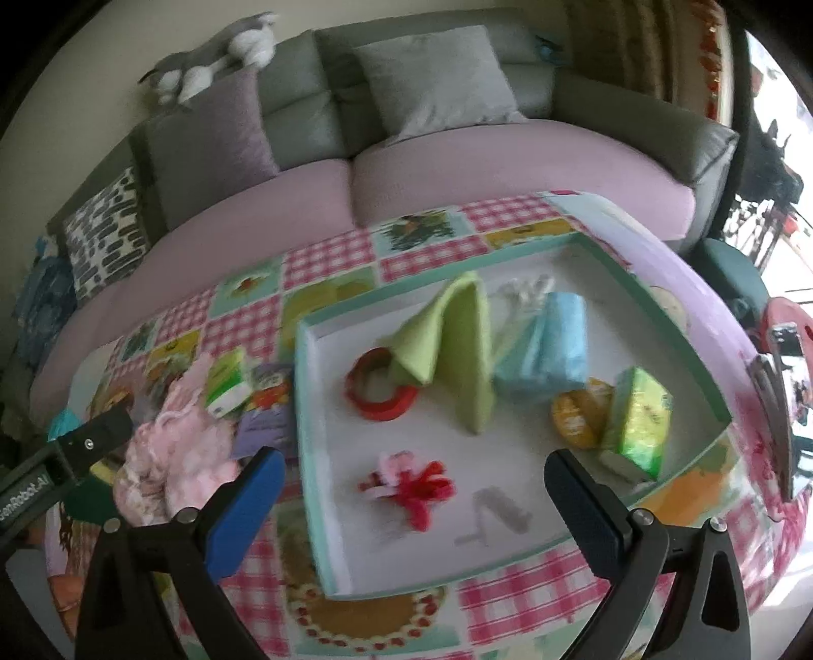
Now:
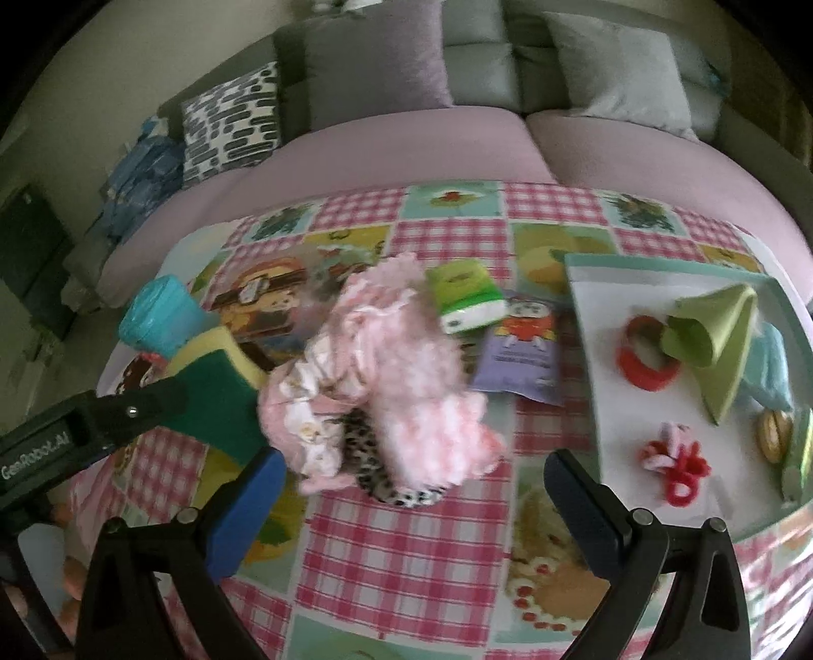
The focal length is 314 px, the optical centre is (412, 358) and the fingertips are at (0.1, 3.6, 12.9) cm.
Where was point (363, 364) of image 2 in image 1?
[157, 458]
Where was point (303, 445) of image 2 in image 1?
[140, 516]
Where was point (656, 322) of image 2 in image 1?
[386, 352]
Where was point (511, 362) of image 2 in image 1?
[256, 430]
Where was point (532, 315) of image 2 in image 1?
[272, 385]
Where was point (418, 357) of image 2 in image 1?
[202, 442]
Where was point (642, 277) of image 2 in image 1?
[387, 306]
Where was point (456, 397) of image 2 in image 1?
[209, 468]
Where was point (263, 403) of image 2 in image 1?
[115, 493]
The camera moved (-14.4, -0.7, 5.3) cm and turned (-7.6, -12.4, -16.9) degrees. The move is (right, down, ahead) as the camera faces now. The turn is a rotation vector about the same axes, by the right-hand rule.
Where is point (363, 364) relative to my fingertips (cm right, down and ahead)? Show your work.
Same point in image 1: (157, 458)
Lens distortion: too large to triangulate
Depth by eye ~ 17.1 cm
Right of the camera = (x - centre x) * depth / focal length = (363 - 412) * 17.1 / 314 = -2.7 cm
Down from the camera = (y - centre y) * depth / focal length = (364 - 358) * 17.1 / 314 = 0.3 cm
Offset = (right, down, depth) - fingertips = (-2.7, 0.3, 17.1) - (0.1, 3.6, 12.9) = (-2.8, -3.3, 4.2) cm
Would the fingertips close on that exact spot? no
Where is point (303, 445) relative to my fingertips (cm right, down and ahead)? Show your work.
Same point in image 1: (140, 516)
Lens distortion: too large to triangulate
Depth by eye ~ 15.7 cm
Right of the camera ~ -5.9 cm
Down from the camera ~ 4.7 cm
Offset = (right, down, depth) - fingertips = (-5.9, 4.7, 15.7) - (0.1, 3.6, 12.9) = (-6.0, 1.1, 2.8) cm
Would the fingertips close on that exact spot? no
